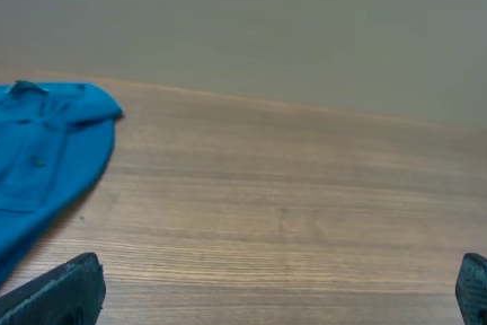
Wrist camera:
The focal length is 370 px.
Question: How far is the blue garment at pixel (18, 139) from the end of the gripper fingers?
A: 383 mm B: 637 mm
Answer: A: 383 mm

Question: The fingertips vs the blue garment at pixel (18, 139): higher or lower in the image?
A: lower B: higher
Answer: A: lower

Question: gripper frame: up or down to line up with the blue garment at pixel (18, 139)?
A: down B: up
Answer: A: down

